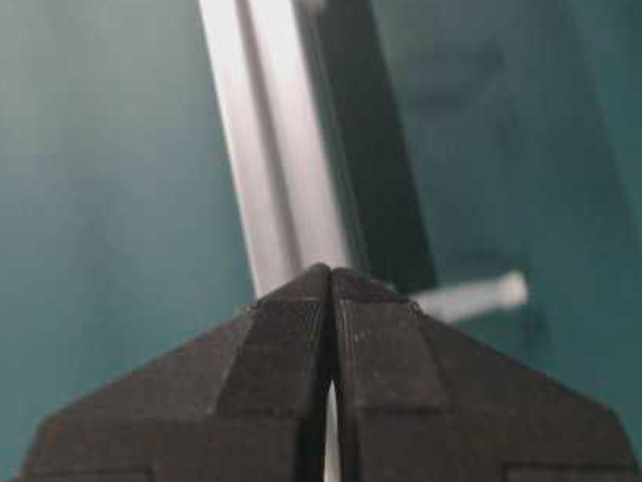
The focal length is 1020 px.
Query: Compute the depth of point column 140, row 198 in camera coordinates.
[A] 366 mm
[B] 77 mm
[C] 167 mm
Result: [A]
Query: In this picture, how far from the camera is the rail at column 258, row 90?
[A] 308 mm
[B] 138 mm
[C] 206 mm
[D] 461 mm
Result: [A]
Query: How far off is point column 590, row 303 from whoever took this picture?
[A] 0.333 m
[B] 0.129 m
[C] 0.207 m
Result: [A]
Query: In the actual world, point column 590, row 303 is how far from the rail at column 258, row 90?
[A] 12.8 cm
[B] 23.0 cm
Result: [A]
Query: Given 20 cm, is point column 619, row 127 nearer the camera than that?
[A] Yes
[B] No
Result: [B]
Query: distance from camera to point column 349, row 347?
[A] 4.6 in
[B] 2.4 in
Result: [A]
